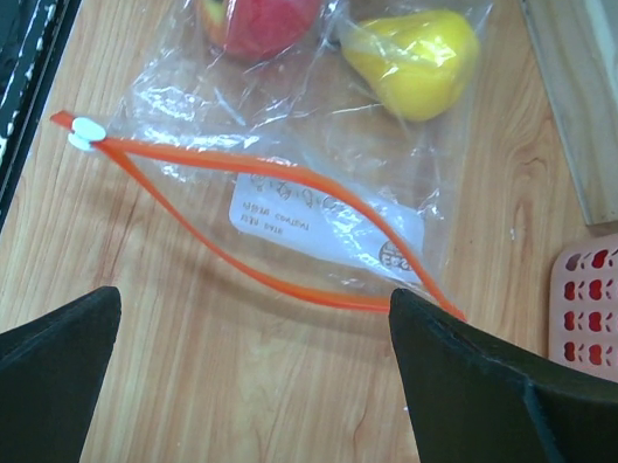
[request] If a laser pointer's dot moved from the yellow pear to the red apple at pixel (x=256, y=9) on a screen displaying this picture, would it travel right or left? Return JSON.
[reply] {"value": "left"}
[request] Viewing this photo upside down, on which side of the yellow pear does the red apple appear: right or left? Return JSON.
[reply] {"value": "right"}
